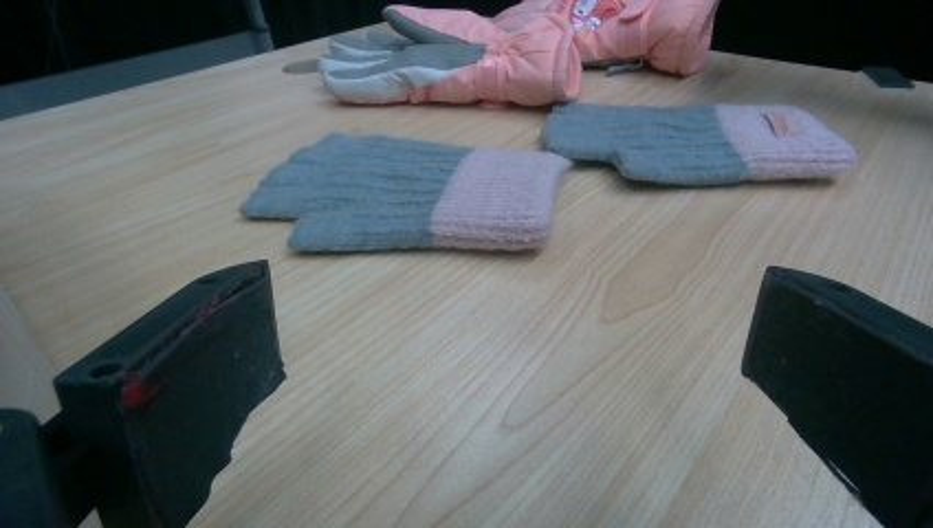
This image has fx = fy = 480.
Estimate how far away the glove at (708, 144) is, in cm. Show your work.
Actual size ~ 15.8 cm
Edges: (544, 144), (848, 144)
Size in pixels = 848 - 544 = 304 px
Depth = focal length * actual size / size in pixels = 480 * 15.8 / 304 = 24.9 cm
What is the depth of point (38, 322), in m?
0.190
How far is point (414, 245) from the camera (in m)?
0.216
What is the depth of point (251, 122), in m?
0.352
